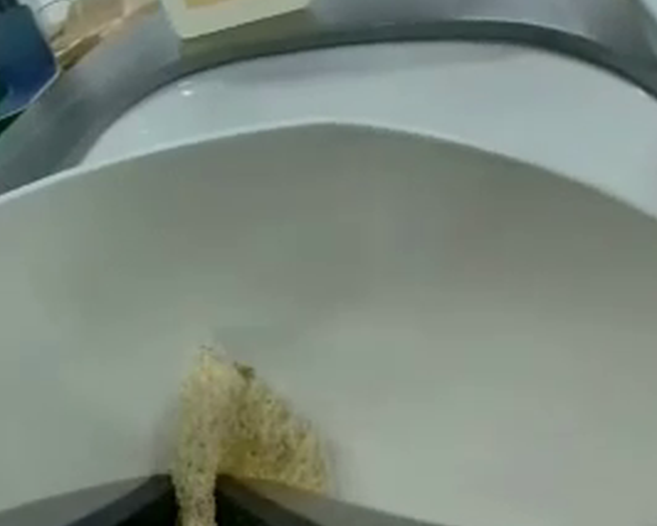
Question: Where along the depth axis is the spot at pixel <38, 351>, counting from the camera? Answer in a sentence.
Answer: The spot at pixel <38, 351> appears at a camera distance of 8.9 centimeters.

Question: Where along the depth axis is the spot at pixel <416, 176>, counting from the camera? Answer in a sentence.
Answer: The spot at pixel <416, 176> appears at a camera distance of 10.6 centimeters.

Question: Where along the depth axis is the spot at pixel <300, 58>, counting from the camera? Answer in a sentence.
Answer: The spot at pixel <300, 58> appears at a camera distance of 22.4 centimeters.

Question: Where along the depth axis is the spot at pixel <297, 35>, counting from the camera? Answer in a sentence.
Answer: The spot at pixel <297, 35> appears at a camera distance of 21.8 centimeters.

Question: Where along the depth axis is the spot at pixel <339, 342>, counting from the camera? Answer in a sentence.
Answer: The spot at pixel <339, 342> appears at a camera distance of 12.5 centimeters.

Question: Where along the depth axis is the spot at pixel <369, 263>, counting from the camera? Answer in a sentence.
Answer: The spot at pixel <369, 263> appears at a camera distance of 11.6 centimeters.

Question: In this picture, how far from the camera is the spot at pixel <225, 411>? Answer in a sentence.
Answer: The z-distance from the camera to the spot at pixel <225, 411> is 11.0 centimeters.

